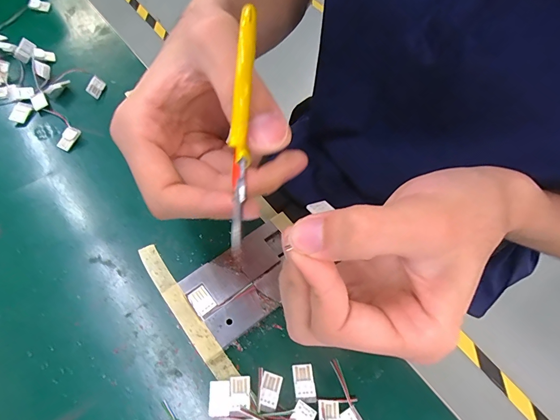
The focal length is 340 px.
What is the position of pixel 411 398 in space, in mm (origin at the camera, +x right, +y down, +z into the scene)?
(75, 109, 204)

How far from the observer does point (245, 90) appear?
0.423ft

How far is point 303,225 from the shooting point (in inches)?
5.48

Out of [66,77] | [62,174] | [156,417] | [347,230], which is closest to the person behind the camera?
[347,230]

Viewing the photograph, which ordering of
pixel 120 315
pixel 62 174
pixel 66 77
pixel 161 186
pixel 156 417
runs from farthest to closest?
1. pixel 66 77
2. pixel 62 174
3. pixel 120 315
4. pixel 156 417
5. pixel 161 186

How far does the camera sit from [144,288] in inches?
8.59

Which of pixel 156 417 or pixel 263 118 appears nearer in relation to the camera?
pixel 263 118

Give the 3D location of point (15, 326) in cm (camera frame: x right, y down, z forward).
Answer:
(-16.0, 7.0, 19.6)

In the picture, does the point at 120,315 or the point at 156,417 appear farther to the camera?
the point at 120,315

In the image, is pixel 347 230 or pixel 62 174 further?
pixel 62 174

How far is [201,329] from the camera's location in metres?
0.200

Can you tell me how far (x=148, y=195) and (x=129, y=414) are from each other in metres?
0.125

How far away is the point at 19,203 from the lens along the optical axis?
0.785ft

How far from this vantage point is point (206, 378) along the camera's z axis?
0.645 feet

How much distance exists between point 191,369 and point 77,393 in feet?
0.210

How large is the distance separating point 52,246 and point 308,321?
0.609 feet

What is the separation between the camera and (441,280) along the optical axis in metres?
0.147

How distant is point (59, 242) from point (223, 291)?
12.1 cm

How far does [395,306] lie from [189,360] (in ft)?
0.408

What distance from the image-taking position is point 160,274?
0.731ft

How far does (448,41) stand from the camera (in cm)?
25.9

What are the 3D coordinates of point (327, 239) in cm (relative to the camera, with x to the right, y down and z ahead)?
(1.8, 1.1, 13.0)

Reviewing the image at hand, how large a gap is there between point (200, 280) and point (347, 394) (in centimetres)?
10.9
